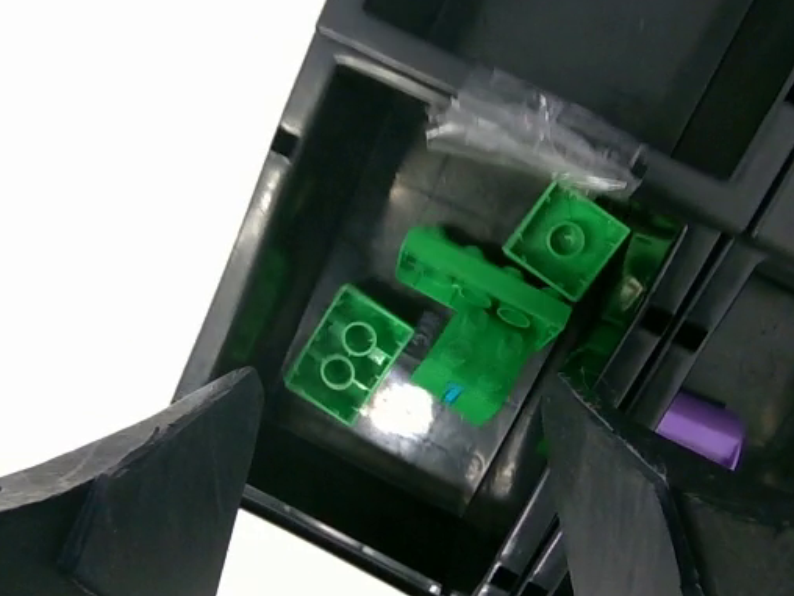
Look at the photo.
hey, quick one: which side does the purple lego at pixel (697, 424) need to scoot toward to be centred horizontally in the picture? Left.
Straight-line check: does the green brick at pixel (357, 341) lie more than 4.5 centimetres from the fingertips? Yes.
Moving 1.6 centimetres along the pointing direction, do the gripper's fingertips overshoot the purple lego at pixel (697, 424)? No.
